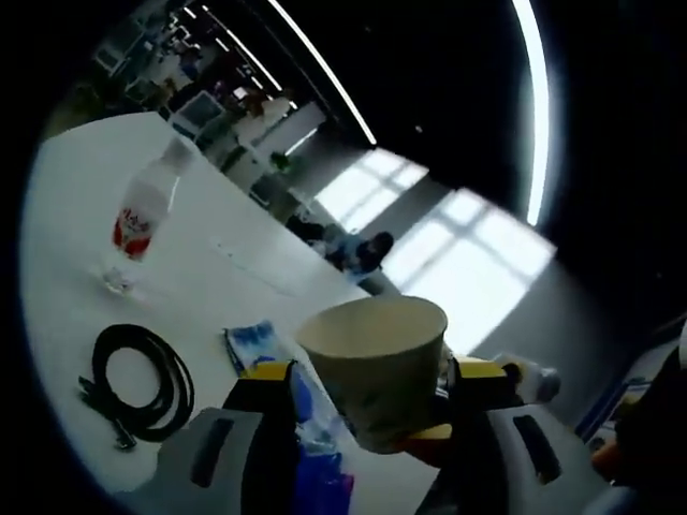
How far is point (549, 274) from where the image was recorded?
2028mm

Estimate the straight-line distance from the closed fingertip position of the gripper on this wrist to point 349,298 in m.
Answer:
1.010

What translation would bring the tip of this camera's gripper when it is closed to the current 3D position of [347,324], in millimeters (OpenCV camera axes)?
(-7, -22, -19)

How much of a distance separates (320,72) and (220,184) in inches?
188.53

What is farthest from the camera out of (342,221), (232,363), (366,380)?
(342,221)

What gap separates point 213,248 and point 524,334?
2.625 m

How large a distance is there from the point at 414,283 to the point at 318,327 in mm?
2739

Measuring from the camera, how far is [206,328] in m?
0.241

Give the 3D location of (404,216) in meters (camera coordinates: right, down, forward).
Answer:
(0.556, -0.716, 3.303)

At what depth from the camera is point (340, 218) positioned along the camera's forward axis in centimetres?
386.1

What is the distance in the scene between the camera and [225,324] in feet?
0.927

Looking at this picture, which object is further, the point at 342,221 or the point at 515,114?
the point at 342,221

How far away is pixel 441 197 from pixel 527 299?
189.2 centimetres

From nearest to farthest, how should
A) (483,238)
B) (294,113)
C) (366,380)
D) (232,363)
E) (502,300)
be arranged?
(366,380)
(232,363)
(502,300)
(483,238)
(294,113)

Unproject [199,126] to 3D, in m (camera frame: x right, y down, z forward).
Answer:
(-1.578, -1.303, 1.401)

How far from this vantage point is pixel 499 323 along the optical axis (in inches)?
82.59

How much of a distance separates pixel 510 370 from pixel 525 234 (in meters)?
2.905

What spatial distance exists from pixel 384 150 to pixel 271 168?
8.394 ft

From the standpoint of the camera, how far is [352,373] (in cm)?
8.1

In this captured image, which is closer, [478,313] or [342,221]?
[478,313]

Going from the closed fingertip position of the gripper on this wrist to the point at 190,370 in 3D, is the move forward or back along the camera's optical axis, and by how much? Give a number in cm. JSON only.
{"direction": "forward", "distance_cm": 4.7}

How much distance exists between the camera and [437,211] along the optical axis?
309.3cm

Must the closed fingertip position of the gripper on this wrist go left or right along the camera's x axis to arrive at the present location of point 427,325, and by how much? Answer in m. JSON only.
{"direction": "right", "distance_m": 0.029}

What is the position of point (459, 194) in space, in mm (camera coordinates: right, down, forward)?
(1365, -1021, 3035)

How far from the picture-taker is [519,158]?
216.1 centimetres

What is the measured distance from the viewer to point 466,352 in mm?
2122
